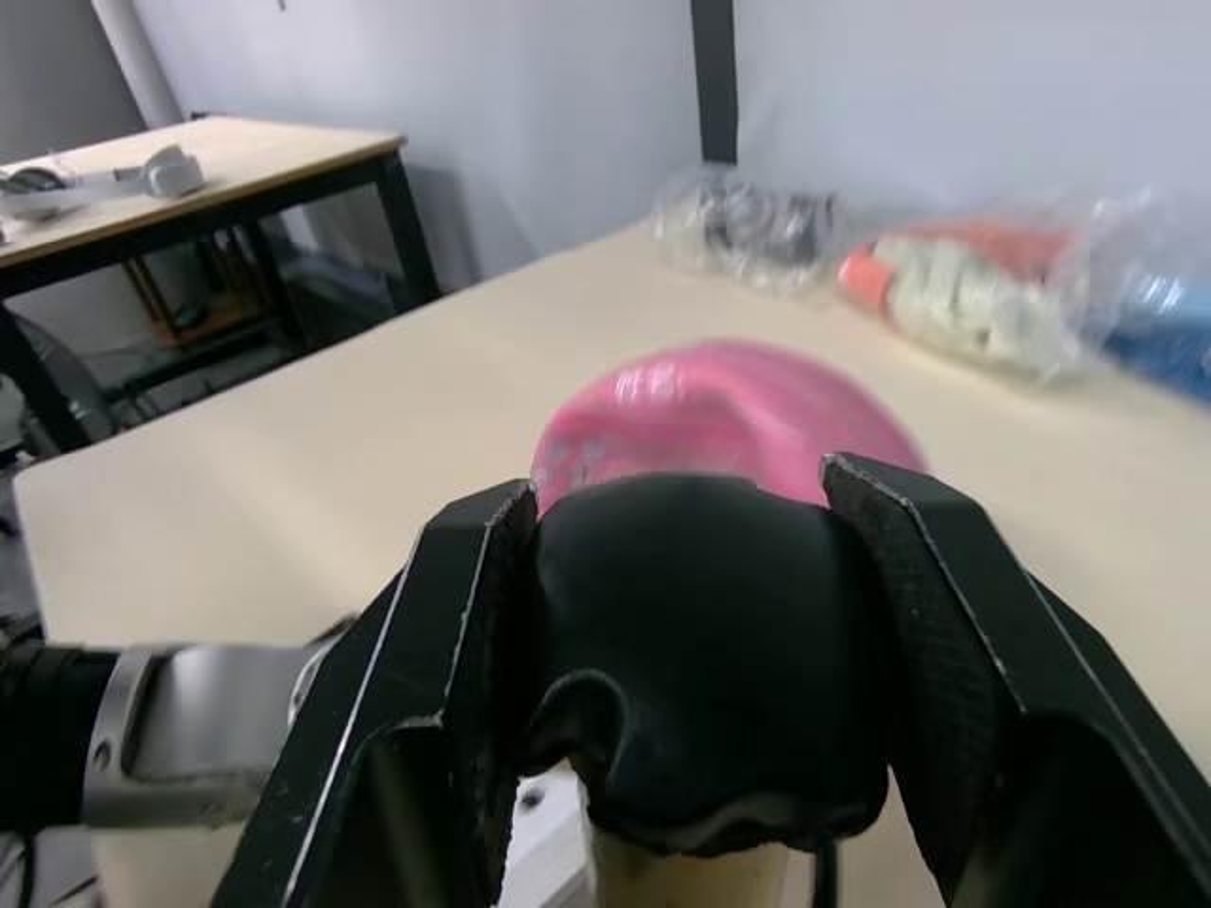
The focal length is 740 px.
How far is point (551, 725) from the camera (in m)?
0.067
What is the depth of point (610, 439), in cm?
31.6
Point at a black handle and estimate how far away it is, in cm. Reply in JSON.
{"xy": [702, 644], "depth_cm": 6.6}
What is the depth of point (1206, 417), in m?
0.475
